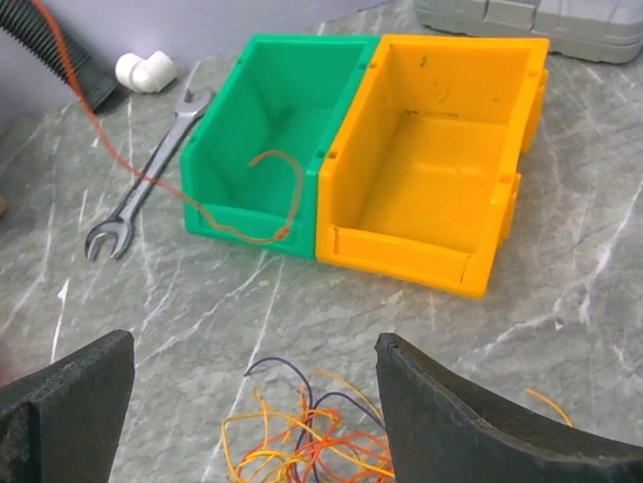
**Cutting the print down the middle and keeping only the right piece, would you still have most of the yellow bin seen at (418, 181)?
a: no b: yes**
b

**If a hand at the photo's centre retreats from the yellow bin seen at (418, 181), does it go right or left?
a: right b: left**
b

